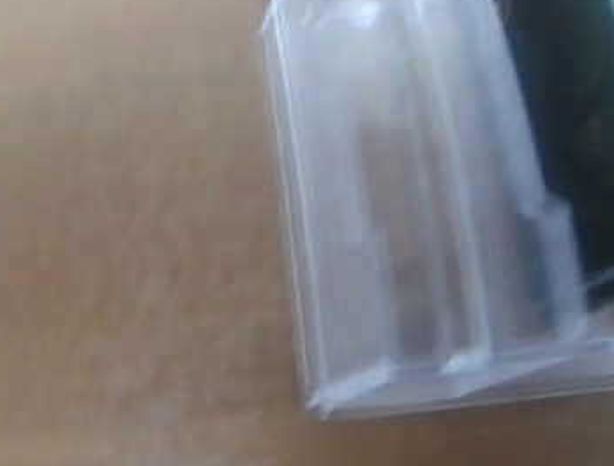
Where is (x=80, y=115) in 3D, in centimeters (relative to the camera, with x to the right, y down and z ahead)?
(-6.0, -3.4, 19.5)

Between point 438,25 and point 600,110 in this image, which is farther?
point 438,25

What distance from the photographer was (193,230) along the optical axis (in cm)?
18.1

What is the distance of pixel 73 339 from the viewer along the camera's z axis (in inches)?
6.95

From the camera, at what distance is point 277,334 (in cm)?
17.1

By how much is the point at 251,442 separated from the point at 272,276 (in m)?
0.039

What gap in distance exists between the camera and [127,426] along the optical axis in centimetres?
16.9

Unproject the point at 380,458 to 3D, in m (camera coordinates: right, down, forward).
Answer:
(0.017, 0.049, 0.160)

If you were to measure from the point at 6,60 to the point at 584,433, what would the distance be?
0.186m

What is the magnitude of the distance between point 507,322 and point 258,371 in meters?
0.059

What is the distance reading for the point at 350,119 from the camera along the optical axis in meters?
0.185

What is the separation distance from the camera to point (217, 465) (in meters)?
0.164

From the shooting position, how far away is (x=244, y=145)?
0.186 meters

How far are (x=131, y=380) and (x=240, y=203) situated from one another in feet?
0.164

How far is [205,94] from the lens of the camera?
0.192 meters

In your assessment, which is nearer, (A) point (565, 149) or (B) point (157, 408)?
(A) point (565, 149)

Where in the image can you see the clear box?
(570, 140)

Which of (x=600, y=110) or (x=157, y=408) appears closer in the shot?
(x=600, y=110)
